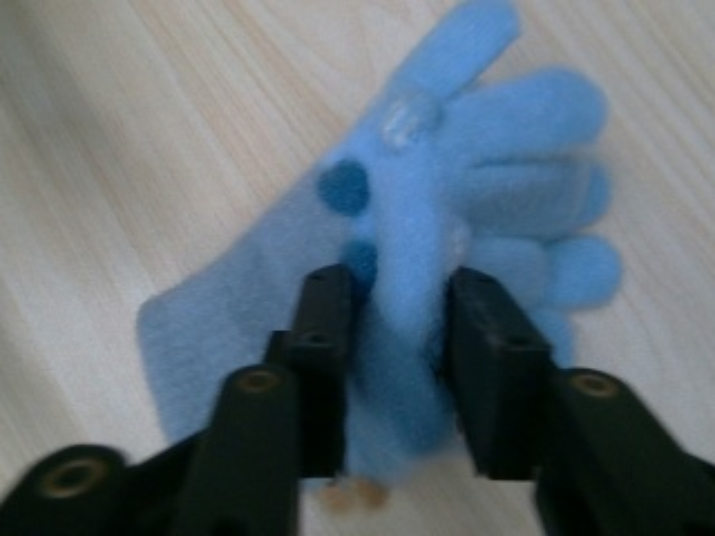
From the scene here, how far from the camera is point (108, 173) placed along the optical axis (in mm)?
152

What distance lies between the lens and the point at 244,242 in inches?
3.93

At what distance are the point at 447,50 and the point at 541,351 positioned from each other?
0.183 ft

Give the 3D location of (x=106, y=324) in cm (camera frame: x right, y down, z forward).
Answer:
(-7.7, 1.8, 14.7)

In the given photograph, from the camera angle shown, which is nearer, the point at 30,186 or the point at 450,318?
the point at 450,318

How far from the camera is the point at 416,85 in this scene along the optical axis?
8.8cm

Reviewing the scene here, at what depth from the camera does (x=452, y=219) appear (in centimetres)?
8.5

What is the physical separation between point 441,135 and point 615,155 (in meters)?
0.086

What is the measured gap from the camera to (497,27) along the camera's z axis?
0.286 feet

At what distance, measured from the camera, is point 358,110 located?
14.9 cm

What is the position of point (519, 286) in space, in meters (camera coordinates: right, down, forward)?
(0.032, 0.004, 0.098)

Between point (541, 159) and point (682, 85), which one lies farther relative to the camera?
point (682, 85)

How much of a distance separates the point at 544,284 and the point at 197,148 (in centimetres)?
11.0

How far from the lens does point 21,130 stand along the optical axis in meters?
0.156

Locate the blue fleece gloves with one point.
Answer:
(434, 224)

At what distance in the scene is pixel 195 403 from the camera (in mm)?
92

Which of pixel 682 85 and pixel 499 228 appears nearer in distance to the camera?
pixel 499 228
